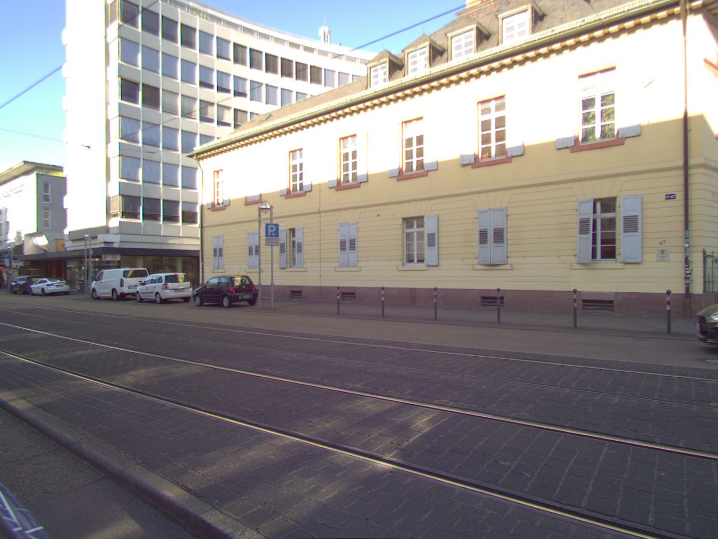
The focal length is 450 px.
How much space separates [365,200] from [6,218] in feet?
197

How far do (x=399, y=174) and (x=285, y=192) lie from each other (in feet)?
23.3

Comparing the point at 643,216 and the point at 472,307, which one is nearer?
the point at 643,216

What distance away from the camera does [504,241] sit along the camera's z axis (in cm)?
1626

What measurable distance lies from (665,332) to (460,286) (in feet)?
24.6

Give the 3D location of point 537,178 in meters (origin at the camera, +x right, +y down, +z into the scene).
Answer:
(6.17, -3.06, 15.54)

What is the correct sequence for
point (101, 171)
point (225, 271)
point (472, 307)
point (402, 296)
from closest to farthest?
point (472, 307)
point (402, 296)
point (225, 271)
point (101, 171)

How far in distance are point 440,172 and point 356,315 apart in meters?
6.50

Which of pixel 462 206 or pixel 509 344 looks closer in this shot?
pixel 509 344

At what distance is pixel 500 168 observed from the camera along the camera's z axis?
1639 cm

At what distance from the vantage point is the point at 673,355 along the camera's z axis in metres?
7.93

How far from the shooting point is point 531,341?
9.84m

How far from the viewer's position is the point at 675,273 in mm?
13206

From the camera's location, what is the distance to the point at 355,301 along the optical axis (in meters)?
20.8

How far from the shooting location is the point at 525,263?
15.9 m

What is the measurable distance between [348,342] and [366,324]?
4321 mm

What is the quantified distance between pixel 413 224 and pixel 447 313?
4834 millimetres

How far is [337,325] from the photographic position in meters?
13.6

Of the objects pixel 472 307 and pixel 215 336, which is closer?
pixel 215 336

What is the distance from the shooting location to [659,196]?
44.1 ft

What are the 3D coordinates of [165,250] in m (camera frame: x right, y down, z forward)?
(-17.39, -1.69, 40.09)

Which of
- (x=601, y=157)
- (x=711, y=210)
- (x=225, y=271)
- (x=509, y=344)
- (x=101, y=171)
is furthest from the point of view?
(x=101, y=171)

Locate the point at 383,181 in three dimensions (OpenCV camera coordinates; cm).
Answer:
(109, -374, 1967)
